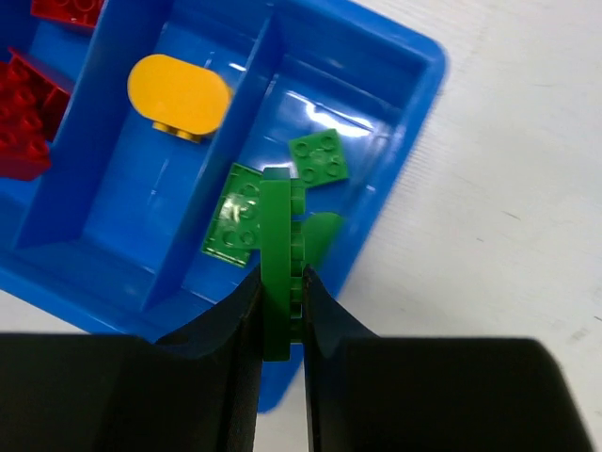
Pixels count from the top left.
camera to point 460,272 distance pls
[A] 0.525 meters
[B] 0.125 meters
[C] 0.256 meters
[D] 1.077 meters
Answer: [C]
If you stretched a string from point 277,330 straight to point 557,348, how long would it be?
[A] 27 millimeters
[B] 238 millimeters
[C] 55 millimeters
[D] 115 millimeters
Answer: [B]
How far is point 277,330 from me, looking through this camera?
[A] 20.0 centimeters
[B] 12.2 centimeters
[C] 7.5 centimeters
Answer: [B]
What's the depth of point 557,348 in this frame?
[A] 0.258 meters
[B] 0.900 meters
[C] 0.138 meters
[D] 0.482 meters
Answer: [A]
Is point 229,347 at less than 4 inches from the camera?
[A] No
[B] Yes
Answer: [B]
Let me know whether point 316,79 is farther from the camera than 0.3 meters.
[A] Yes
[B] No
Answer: [B]
